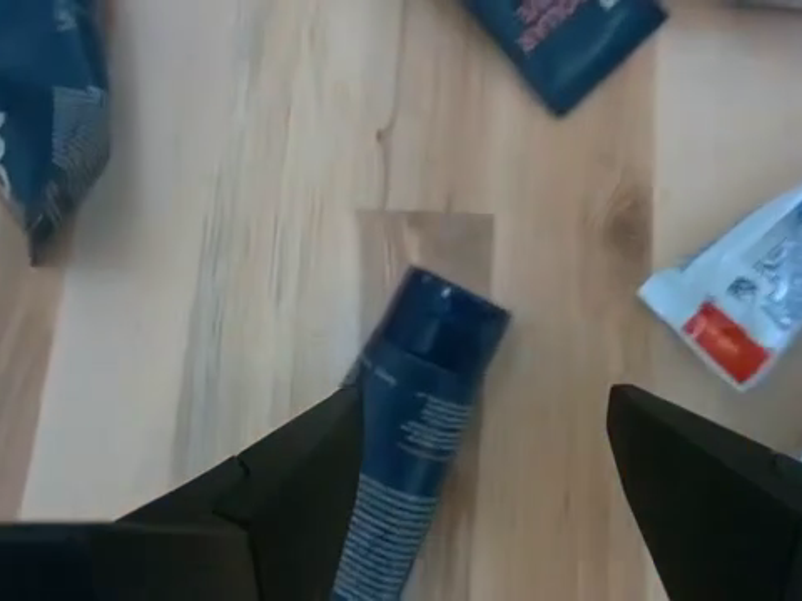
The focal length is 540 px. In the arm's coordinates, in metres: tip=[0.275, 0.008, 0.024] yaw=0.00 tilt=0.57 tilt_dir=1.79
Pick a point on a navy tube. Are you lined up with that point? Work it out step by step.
Navy tube: at (415, 438)
Going straight down, the gripper lands at: (501, 405)
Error right in the image ≈ -0.020 m
Error up in the image ≈ -0.008 m
Image right, in the arm's axes = (cos(yaw), sin(yaw)) = (cos(0.00), sin(0.00)) = (1.000, 0.000)
Image up, in the arm's axes = (-sin(yaw), cos(yaw)) = (0.000, 1.000)
Move = error right · image right + error up · image up = -0.020 · (1.000, 0.000) + (-0.008) · (0.000, 1.000) = (-0.020, -0.008) m
Target = tip + move = (0.275, 0.008) + (-0.020, -0.008) = (0.255, 0.000) m
Length of the move = √((-0.020)² + (-0.008)²) = 0.022 m
Lined up (within 0.02 m)? 0.022 ≥ 0.02, so no
